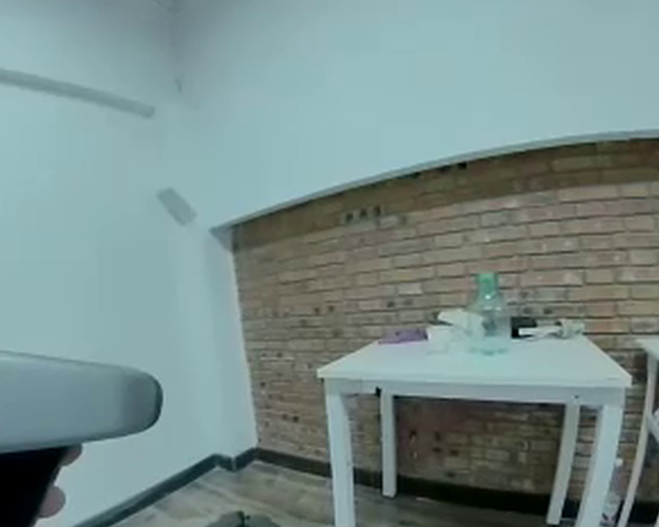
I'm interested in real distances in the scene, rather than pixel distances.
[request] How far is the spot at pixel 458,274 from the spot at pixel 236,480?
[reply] The distance is about 1.52 m.
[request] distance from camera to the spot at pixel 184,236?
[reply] Roughly 1.79 m.
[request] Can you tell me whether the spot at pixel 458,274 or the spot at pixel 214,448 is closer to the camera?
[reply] The spot at pixel 458,274 is nearer.
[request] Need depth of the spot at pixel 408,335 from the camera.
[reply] Close to 1.37 m.
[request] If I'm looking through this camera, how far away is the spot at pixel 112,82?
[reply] Depth: 1.53 m.
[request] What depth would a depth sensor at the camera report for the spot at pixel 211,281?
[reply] 1.77 m.
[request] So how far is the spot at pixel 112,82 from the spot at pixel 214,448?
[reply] Around 2.14 m.
